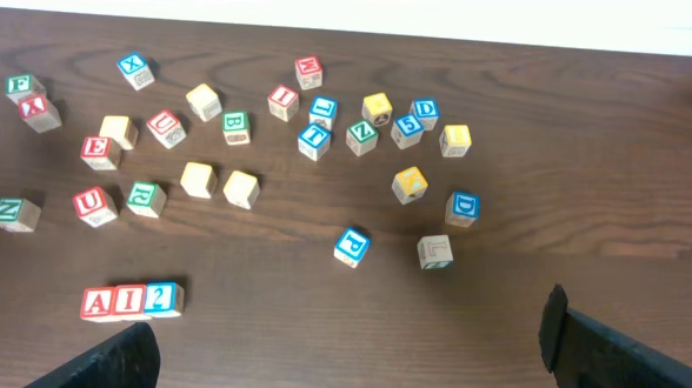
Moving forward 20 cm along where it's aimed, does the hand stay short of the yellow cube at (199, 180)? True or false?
true
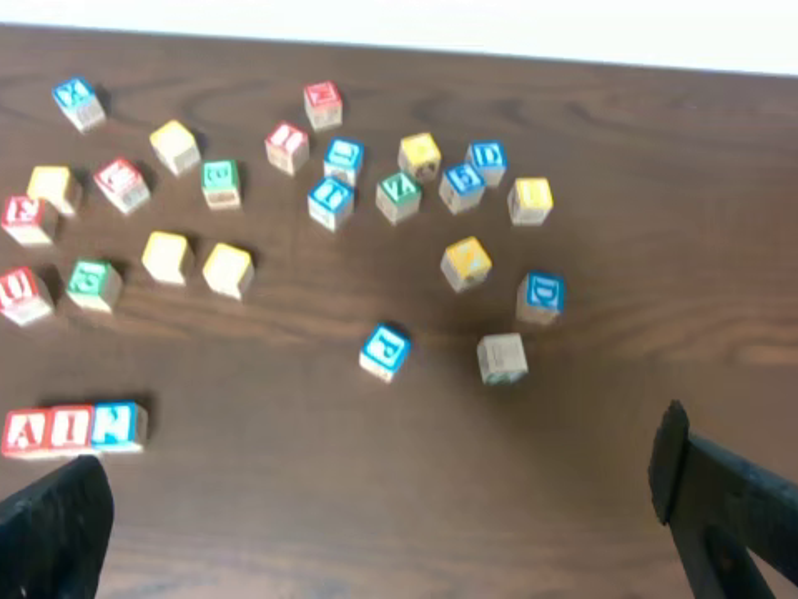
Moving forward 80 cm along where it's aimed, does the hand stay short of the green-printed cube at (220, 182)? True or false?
false
